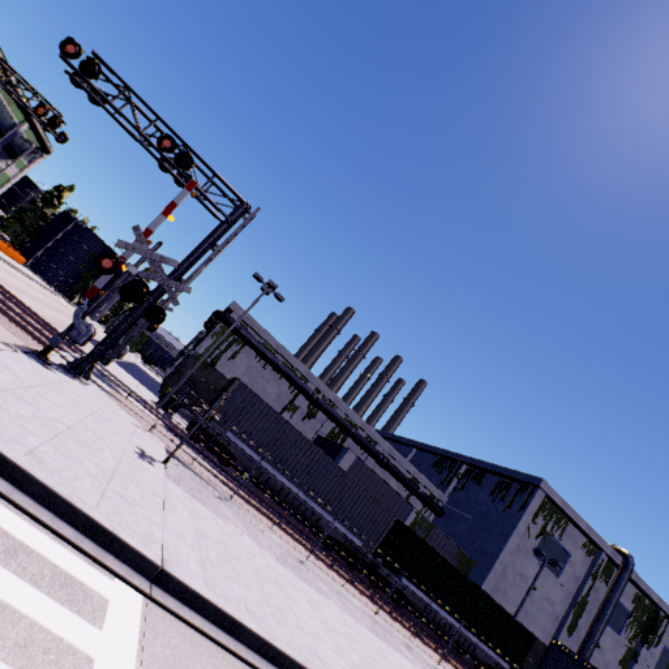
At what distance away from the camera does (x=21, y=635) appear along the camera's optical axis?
333 cm

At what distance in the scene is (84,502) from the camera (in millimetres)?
5688

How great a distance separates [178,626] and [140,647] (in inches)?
40.8

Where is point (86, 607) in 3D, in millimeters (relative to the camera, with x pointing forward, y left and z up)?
(4285, 2691, -2955)

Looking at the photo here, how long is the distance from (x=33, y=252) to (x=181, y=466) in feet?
254

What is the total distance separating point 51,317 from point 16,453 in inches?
1063

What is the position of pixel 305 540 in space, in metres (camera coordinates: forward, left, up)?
(20.12, 1.47, -10.12)

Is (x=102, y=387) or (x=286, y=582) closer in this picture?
(x=286, y=582)

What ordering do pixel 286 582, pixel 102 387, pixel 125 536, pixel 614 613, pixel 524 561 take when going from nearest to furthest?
pixel 125 536
pixel 286 582
pixel 102 387
pixel 524 561
pixel 614 613

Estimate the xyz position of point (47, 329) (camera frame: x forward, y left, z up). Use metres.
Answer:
(18.45, 13.26, 0.21)

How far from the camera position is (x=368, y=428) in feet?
140

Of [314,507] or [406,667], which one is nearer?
[406,667]

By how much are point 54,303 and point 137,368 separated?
10.7m

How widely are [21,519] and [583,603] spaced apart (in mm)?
48696

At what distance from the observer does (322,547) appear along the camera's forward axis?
22.8m

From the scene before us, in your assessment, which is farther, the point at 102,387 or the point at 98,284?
the point at 102,387

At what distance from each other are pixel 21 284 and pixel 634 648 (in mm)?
65163

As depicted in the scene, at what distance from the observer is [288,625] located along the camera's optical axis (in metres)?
7.75

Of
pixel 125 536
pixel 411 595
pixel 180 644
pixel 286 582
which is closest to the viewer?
pixel 180 644

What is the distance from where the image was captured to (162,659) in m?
4.47

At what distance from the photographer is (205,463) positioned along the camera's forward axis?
717 inches

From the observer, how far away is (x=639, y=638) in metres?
42.2

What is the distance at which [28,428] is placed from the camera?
6.59 meters
